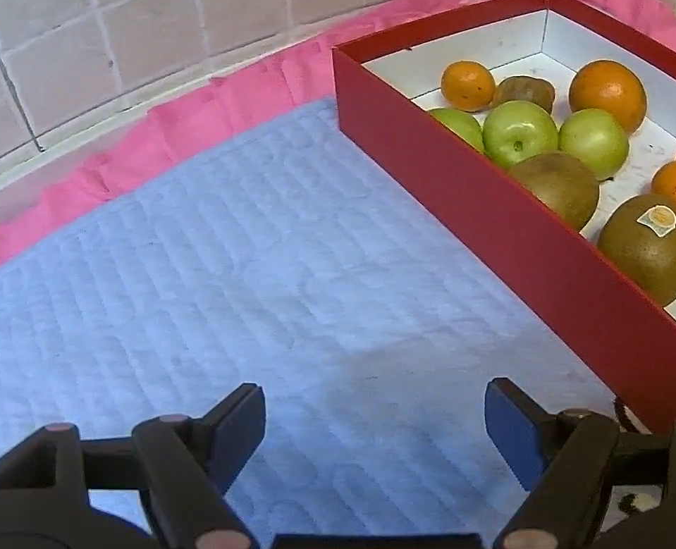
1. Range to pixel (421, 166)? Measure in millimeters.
Approx. 285 mm.
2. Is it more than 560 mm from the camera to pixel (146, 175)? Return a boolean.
False
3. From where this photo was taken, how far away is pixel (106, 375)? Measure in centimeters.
Approx. 25.0 cm.
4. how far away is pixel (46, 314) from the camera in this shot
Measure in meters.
Approx. 0.275 m.
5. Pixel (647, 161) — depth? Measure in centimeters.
Approx. 32.3 cm.
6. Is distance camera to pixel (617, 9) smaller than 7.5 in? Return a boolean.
False
